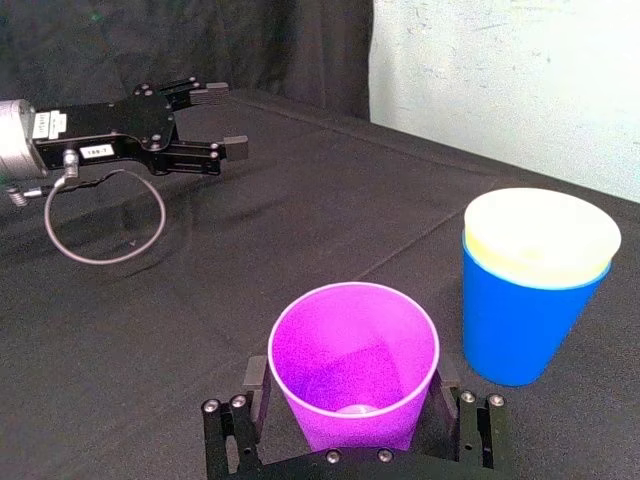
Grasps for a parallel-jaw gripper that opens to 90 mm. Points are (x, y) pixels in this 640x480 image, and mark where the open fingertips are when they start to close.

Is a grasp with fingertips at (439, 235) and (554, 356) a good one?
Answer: Yes

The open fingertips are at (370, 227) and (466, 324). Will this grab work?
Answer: No

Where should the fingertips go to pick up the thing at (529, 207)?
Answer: [[438, 251], [625, 299]]

